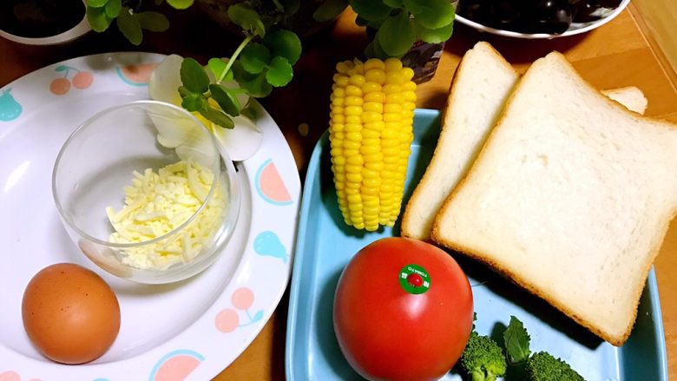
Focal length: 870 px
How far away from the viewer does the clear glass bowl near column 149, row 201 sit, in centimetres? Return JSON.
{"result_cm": 45.8}
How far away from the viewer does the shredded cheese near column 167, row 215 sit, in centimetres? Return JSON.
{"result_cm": 44.8}
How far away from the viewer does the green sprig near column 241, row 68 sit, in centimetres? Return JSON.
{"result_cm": 43.6}
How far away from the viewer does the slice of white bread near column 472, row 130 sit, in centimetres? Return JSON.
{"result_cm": 49.8}
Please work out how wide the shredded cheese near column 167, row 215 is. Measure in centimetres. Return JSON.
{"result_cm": 6.3}
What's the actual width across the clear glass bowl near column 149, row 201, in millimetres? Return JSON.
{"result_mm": 92}
